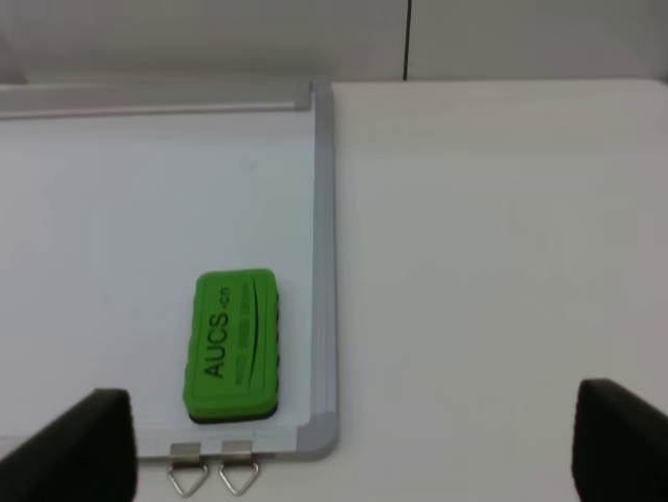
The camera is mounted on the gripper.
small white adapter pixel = No small white adapter visible
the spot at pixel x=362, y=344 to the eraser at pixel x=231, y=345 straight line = 3.5 in
